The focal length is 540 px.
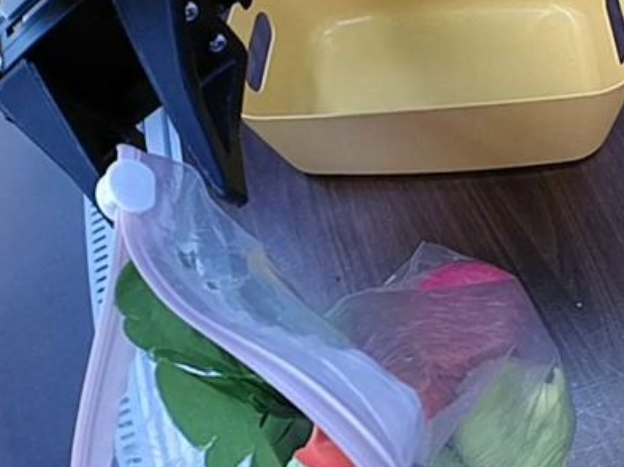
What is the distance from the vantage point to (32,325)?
1.706 feet

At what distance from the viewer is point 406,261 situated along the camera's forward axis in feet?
1.346

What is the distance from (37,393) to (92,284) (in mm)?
130

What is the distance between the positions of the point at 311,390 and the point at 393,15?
480 millimetres

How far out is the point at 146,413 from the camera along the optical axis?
439 millimetres

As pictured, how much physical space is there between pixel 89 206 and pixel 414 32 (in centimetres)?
38.0

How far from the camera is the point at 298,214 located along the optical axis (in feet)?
1.503

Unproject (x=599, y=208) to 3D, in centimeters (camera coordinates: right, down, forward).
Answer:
(21.9, -1.8, 37.0)

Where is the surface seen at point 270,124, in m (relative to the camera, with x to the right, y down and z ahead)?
(-0.030, -0.076, 0.373)

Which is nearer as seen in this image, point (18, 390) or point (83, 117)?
point (83, 117)

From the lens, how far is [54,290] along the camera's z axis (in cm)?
52.5

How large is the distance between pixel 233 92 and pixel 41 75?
0.067 metres

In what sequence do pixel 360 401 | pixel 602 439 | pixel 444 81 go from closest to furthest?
pixel 360 401 → pixel 602 439 → pixel 444 81

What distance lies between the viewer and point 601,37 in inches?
15.20

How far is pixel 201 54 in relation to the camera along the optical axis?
0.595ft

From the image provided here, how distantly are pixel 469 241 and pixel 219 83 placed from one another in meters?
0.270

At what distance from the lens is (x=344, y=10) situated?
19.84 inches

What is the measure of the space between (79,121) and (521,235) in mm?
325

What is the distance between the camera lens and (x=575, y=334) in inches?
13.62

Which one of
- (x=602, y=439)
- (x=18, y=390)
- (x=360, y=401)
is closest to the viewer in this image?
(x=360, y=401)

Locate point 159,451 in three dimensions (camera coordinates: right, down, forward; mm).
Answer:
(-134, 185, 423)

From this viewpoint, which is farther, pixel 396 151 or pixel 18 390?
pixel 18 390
